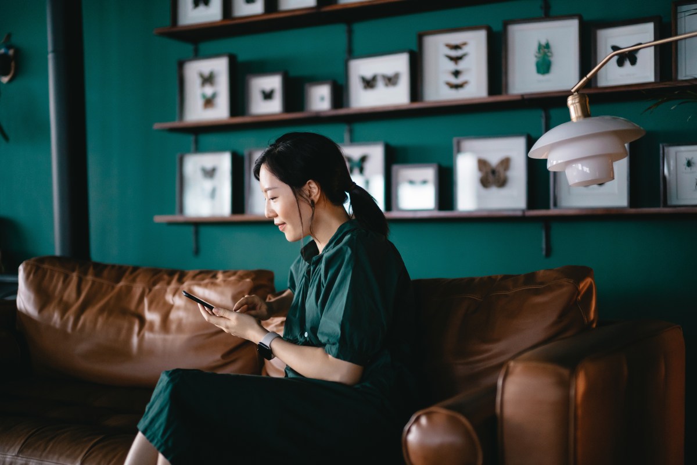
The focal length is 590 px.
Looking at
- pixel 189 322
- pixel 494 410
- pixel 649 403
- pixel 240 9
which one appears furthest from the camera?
pixel 240 9

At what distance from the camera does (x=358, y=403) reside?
1355 mm

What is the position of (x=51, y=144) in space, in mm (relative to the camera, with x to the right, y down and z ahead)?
(-1514, -449, 3037)

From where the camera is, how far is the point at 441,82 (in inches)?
102

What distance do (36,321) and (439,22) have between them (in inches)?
82.3

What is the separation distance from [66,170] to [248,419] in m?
2.21

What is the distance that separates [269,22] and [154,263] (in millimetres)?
1435

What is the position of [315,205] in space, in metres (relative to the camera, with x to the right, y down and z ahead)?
(-0.09, -0.07, 1.65)

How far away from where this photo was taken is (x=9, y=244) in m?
3.57

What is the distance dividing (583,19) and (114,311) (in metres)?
2.18

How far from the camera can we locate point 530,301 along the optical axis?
5.53 feet

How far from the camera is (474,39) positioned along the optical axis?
2527 mm

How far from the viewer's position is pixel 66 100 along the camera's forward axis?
9.75 ft

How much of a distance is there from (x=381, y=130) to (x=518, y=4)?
0.79 meters

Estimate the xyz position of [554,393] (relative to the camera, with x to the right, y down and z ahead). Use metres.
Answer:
(0.38, 0.30, 1.11)

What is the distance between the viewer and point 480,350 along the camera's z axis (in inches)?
65.6

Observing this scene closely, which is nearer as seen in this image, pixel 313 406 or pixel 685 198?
pixel 313 406

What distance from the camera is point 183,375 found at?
1.26 m

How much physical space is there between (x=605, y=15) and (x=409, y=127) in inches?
35.9

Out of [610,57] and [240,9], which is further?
[240,9]

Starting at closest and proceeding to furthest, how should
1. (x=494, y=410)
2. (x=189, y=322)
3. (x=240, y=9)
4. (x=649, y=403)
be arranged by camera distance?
(x=494, y=410)
(x=649, y=403)
(x=189, y=322)
(x=240, y=9)

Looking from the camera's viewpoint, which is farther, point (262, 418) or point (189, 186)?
point (189, 186)

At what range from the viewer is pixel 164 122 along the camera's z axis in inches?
126
